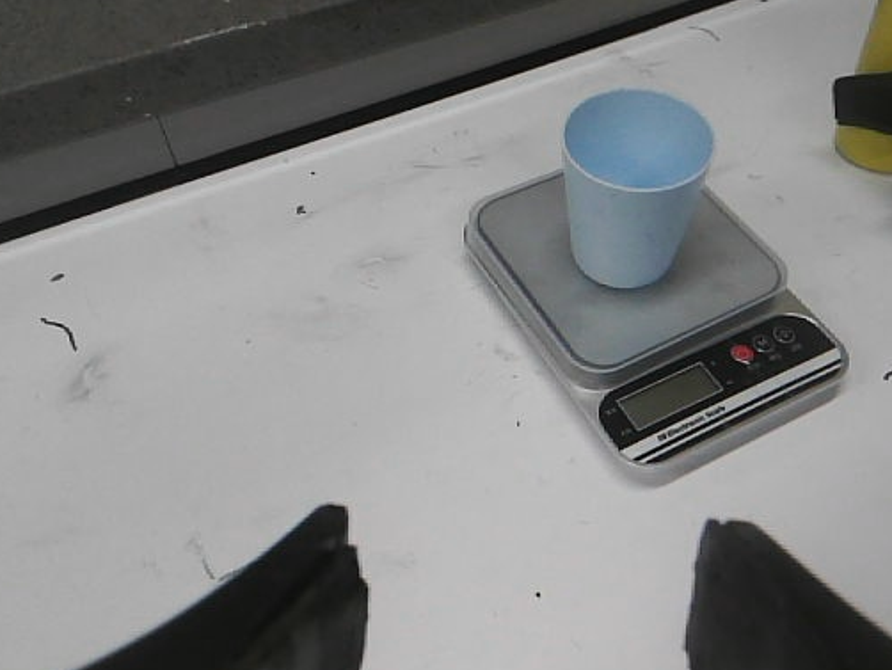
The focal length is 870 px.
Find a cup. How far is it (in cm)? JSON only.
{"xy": [638, 146], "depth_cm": 46.3}
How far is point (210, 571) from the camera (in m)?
0.414
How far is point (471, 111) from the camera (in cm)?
63.0
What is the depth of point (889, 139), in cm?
57.6
